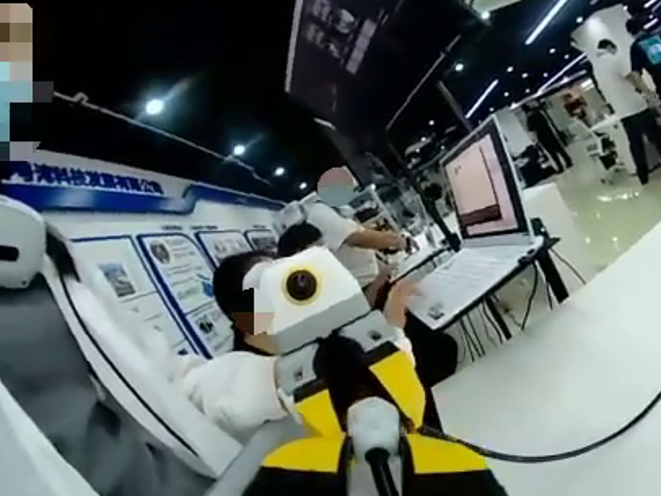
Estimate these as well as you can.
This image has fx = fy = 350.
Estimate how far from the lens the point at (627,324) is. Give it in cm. The depth of the point at (627,324) is 36.0 centimeters.
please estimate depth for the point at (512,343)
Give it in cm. The scene depth at the point at (512,343) is 56.2 centimeters.
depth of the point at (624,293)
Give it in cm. Along the camera's viewing axis, the point at (624,293) is 42.6 centimeters out.
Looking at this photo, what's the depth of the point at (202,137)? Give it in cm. In camera coordinates, the point at (202,137) has a depth of 336.9 centimeters.
